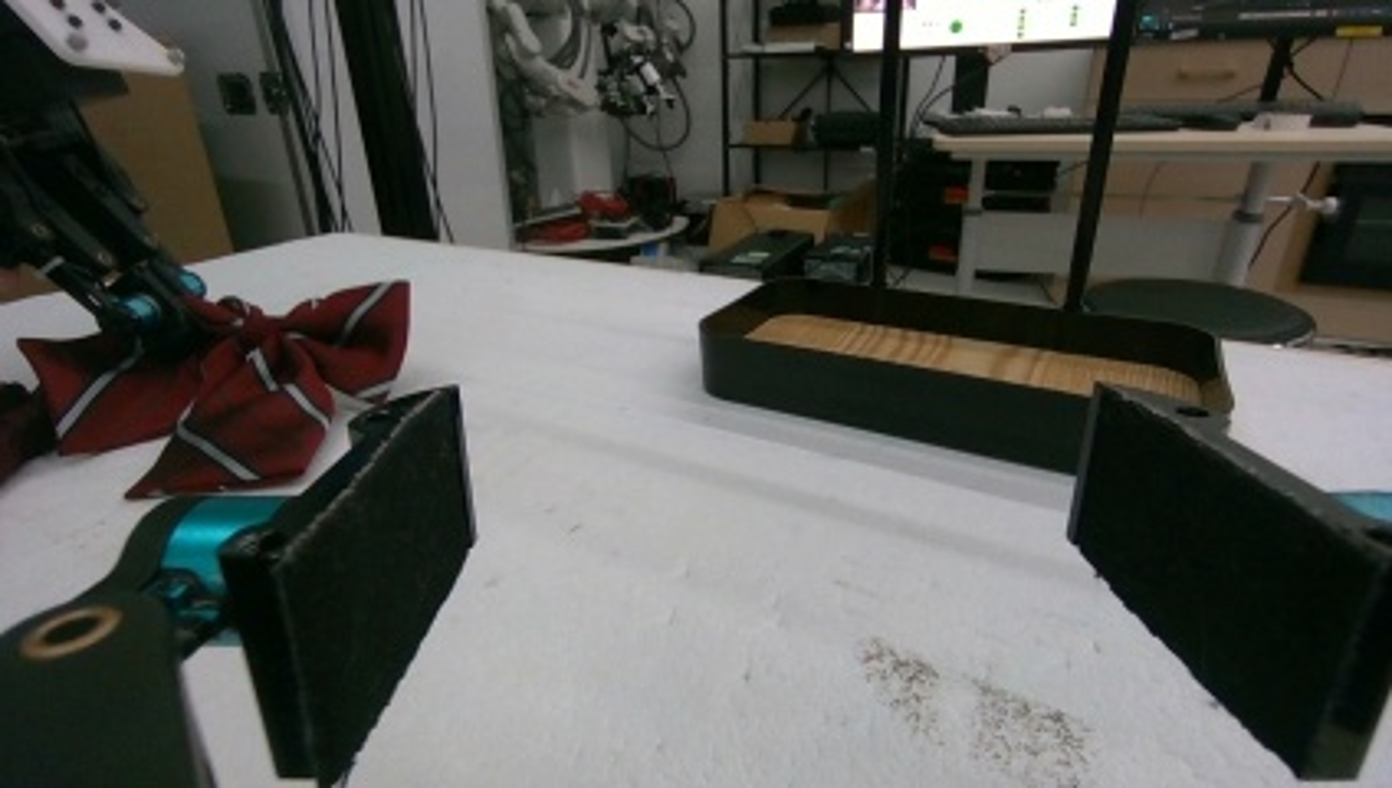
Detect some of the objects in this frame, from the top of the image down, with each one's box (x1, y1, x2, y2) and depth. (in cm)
black metal shelf: [719, 0, 880, 194]; 304.2 cm
cardboard box: [765, 23, 840, 49]; 282.1 cm
black keyboard: [1123, 98, 1362, 128]; 130.7 cm
black keyboard: [926, 112, 1182, 135]; 147.0 cm
cardboard box: [742, 121, 801, 148]; 301.0 cm
white desk: [932, 125, 1392, 292]; 177.8 cm
cardboard box: [709, 187, 840, 253]; 261.9 cm
white desk: [0, 236, 1392, 788]; 20.3 cm
round black stool: [1083, 279, 1316, 345]; 104.8 cm
black wooden tray: [699, 279, 1234, 473]; 24.6 cm

